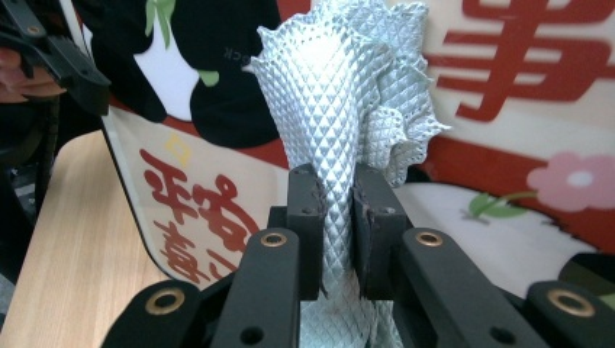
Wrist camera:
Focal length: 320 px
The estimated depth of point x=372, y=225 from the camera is 73 millimeters.
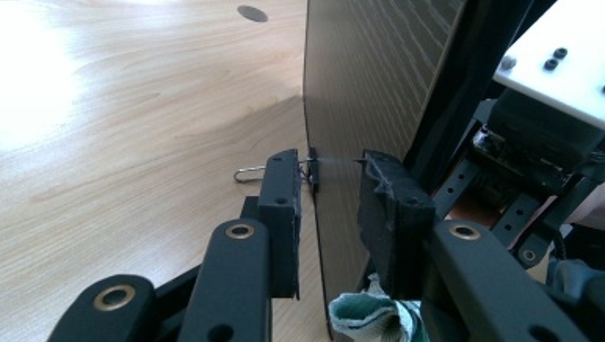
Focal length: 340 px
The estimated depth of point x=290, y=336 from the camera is 226 millimeters.
